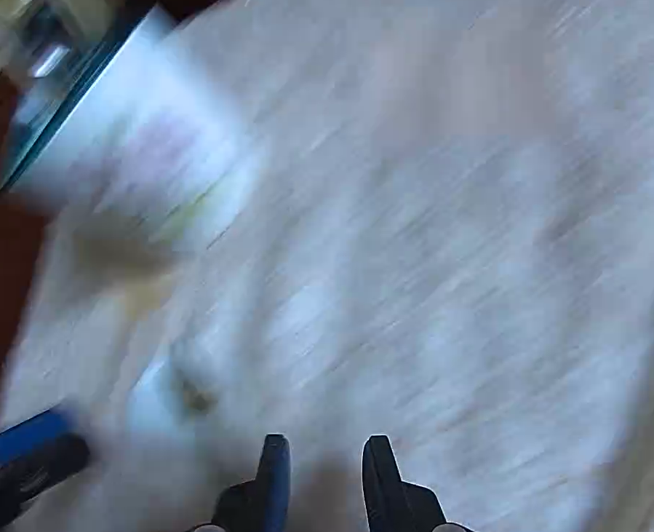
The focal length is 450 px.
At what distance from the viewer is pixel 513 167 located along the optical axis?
154mm

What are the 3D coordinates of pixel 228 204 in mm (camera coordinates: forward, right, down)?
(223, -49, -32)

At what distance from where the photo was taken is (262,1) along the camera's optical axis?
0.284 meters

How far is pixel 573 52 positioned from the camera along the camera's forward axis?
160 millimetres

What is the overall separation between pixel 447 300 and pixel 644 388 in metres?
0.069

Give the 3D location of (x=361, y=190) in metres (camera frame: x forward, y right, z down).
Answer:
(0.187, 0.015, -0.032)

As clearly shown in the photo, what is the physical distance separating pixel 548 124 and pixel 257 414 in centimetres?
15.9

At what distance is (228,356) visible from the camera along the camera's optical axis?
0.181m

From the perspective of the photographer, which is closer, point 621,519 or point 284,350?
point 621,519

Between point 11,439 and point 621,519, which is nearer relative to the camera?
point 621,519

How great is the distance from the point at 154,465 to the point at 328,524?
3.69 inches

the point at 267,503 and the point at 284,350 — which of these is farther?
the point at 284,350

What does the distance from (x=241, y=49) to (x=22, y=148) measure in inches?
6.98

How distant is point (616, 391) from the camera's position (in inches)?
4.04

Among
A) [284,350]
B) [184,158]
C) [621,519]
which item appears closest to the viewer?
[621,519]

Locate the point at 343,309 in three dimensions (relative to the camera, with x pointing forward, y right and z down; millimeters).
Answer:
(165, 6, 16)

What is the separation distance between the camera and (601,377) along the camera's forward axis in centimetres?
10.7

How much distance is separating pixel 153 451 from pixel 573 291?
18.3 cm

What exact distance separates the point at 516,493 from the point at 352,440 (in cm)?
5.7

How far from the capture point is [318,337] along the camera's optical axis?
0.164m

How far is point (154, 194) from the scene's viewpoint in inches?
7.80

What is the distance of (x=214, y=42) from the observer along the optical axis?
0.299m

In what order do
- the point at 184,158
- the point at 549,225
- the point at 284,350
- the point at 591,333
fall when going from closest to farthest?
the point at 591,333
the point at 549,225
the point at 284,350
the point at 184,158
